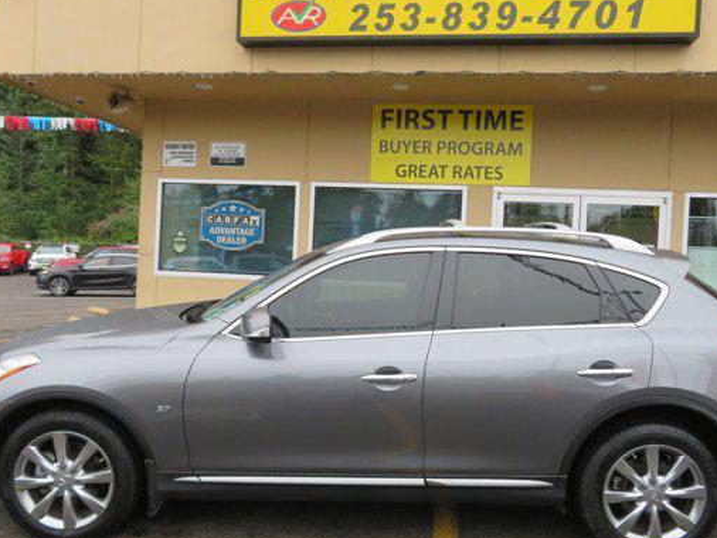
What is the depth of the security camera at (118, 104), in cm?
828.1
